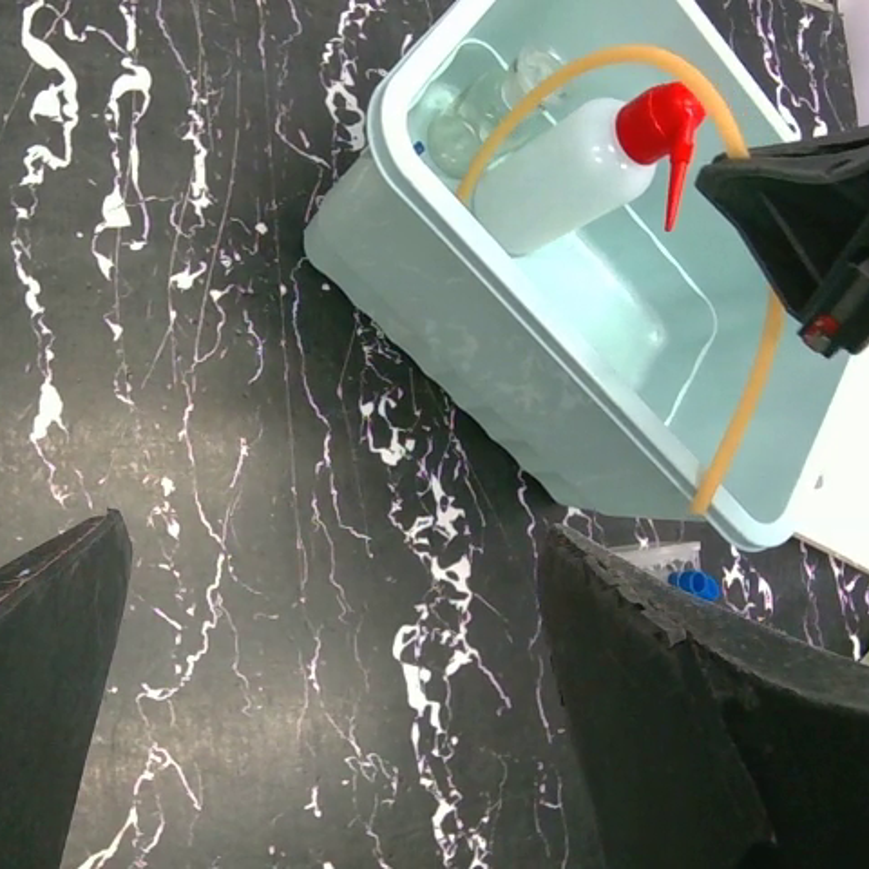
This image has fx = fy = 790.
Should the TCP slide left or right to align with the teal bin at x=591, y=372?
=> I'd say right.
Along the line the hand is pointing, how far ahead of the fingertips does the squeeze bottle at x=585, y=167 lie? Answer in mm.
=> Estimated 302 mm.
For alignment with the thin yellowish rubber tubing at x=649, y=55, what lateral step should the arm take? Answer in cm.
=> Best guess: 15.1 cm to the right.
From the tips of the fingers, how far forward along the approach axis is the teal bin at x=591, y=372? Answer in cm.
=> Around 15.9 cm forward.
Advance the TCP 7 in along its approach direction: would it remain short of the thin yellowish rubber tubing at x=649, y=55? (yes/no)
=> Yes
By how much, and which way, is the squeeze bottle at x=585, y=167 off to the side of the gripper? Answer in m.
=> Roughly 0.135 m to the right.
